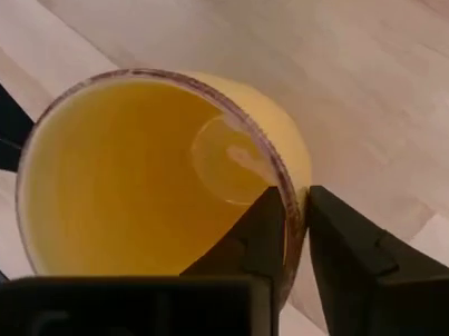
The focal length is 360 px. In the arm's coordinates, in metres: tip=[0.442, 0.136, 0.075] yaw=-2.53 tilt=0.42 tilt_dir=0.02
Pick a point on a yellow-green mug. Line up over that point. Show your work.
Yellow-green mug: pixel (160, 146)
Where the gripper would land: (341, 154)
Error right in the image ≈ -0.074 m
Error up in the image ≈ 0.008 m
Image right, in the arm's axes = (cos(yaw), sin(yaw)) = (cos(-2.53), sin(-2.53)) = (-0.819, -0.574)
Image up, in the arm's axes = (-sin(yaw), cos(yaw)) = (0.574, -0.819)
Move = error right · image right + error up · image up = -0.074 · (-0.819, -0.574) + 0.008 · (0.574, -0.819) = (0.065, 0.036) m
Target = tip + move = (0.442, 0.136) + (0.065, 0.036) = (0.507, 0.172) m
Distance to move = √(0.065² + 0.036²) = 0.074 m
Lined up already (within 0.02 m)? 0.074 ≥ 0.02, so no
